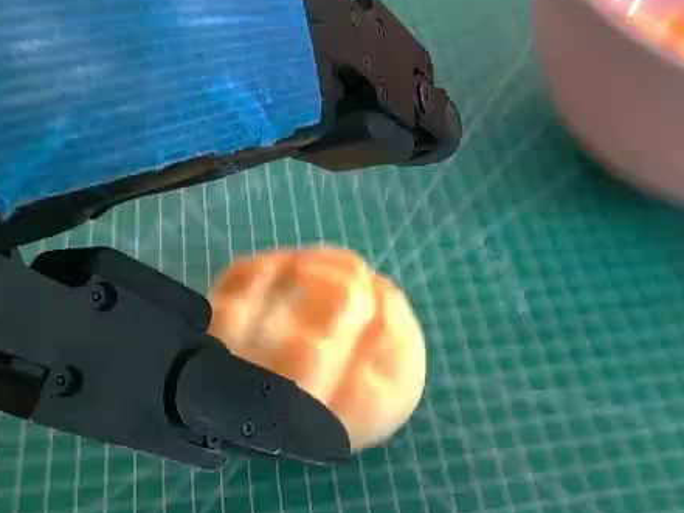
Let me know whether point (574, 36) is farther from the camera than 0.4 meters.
No.

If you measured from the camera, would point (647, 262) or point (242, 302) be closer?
Point (242, 302).

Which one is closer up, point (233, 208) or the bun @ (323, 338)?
The bun @ (323, 338).

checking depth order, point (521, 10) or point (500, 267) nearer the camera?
Point (500, 267).

